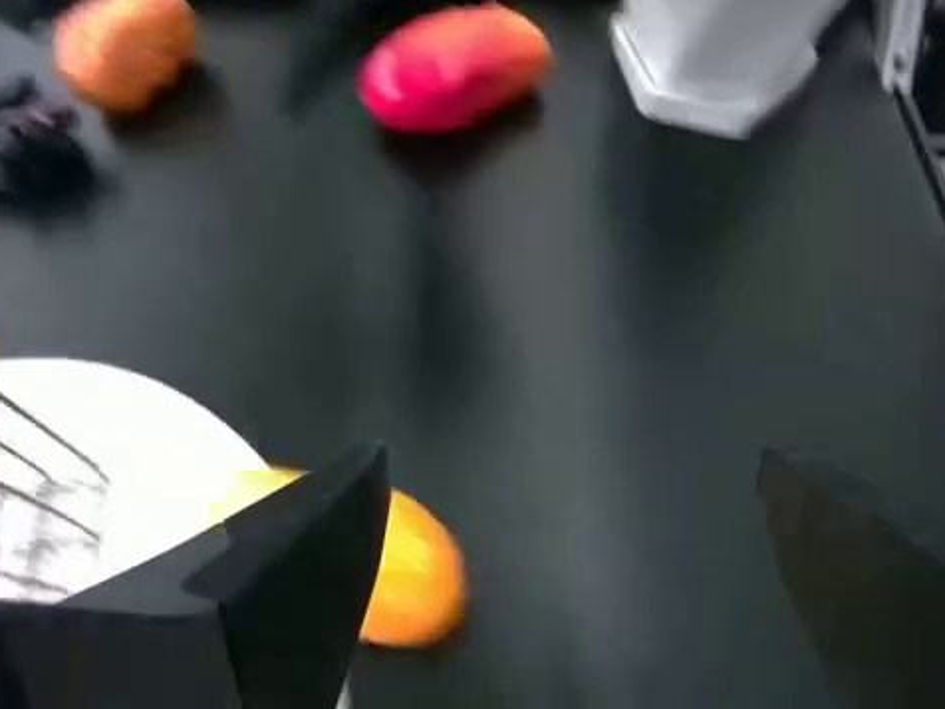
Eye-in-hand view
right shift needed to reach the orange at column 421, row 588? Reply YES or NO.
NO

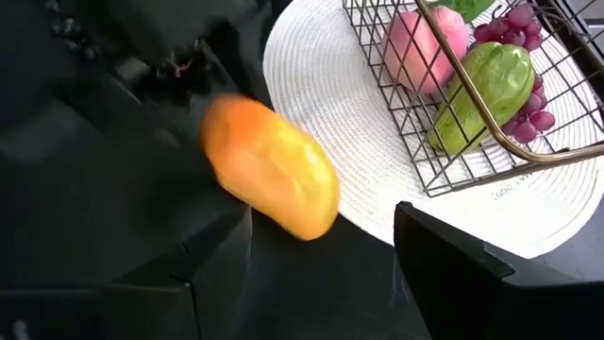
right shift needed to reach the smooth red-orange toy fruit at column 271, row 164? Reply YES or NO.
NO

